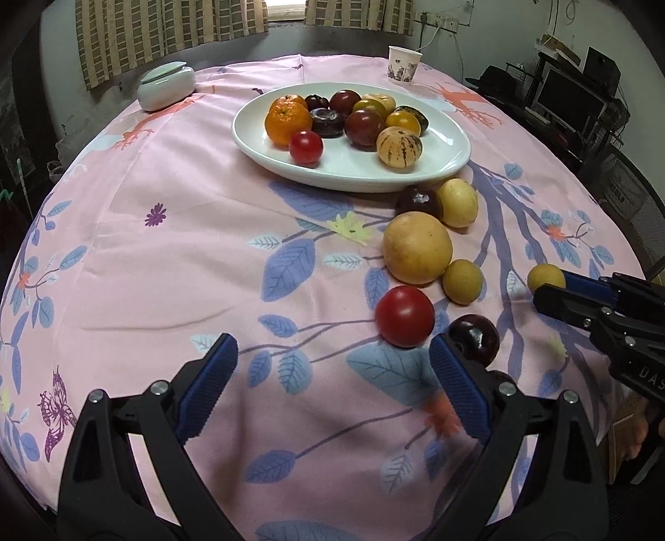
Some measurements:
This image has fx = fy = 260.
1. Need the farther of the lidded ceramic jar at (166, 85) and the surface at (306, 343) from the camera.
lidded ceramic jar at (166, 85)
2. How much is the distance from the lidded ceramic jar at (166, 85) to the paper cup at (404, 65)? Answer in centimeters. Number only.
48.3
3. Which one is more distant from the lens: the paper cup at (404, 65) or the surface at (243, 241)?
paper cup at (404, 65)
4. Estimate how far the surface at (226, 433) lies from the surface at (252, 319) in the physical scene. Answer in centimeters. Number only.
6.6
5. Let me check the distance from the surface at (302, 440) to the surface at (438, 239). Answer in centimeters. Number only.
13.1
6. the surface at (252, 319) further than 9 centimeters from cam
(yes/no)
yes
